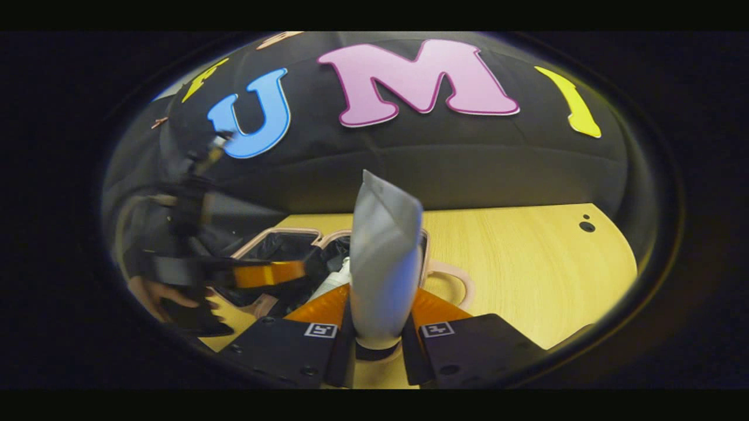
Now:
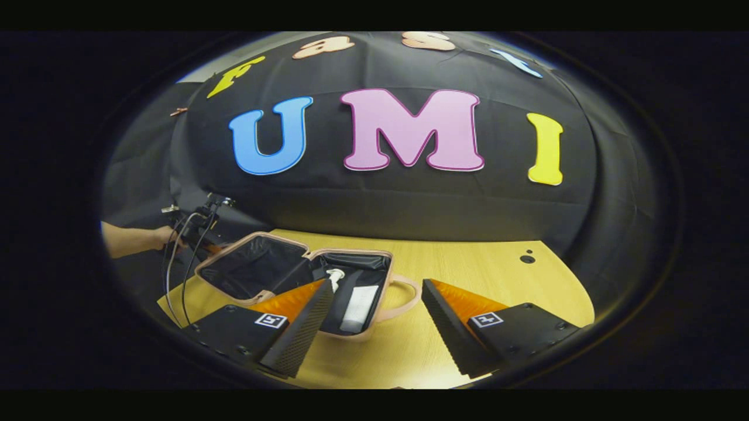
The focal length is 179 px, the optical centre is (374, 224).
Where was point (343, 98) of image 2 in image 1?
[320, 59]
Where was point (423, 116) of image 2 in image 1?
[424, 61]
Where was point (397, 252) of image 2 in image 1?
[432, 227]
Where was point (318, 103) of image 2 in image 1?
[293, 71]
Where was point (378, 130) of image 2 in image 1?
[372, 78]
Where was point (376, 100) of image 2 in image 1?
[360, 54]
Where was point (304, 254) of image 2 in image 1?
[314, 241]
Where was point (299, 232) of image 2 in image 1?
[314, 215]
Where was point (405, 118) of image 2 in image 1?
[402, 65]
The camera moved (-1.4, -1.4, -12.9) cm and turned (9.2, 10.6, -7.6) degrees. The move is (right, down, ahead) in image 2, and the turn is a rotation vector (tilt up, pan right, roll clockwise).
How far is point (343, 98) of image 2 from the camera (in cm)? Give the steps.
Match in image 1: (320, 59)
Lens distortion: too large to triangulate
Depth ≈ 34.0 cm
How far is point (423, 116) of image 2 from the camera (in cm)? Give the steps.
Match in image 1: (424, 61)
Lens distortion: too large to triangulate
Depth ≈ 35.4 cm
